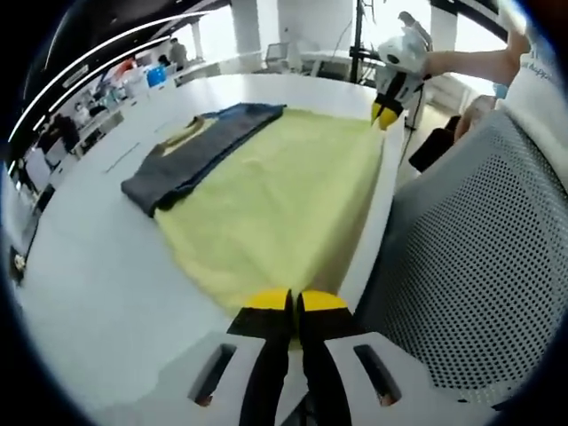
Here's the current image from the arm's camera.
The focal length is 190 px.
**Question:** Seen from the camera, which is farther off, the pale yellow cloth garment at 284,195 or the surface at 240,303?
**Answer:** The pale yellow cloth garment at 284,195.

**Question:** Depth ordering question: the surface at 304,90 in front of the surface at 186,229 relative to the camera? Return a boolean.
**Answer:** False

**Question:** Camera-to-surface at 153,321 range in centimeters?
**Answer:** 11.8 cm.

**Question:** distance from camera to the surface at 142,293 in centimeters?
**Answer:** 13.4 cm.

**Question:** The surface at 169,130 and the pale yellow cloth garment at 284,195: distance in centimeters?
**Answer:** 38.7 cm.

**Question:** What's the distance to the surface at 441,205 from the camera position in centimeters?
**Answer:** 13.3 cm.

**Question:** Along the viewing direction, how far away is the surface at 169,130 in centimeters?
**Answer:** 36.6 cm.

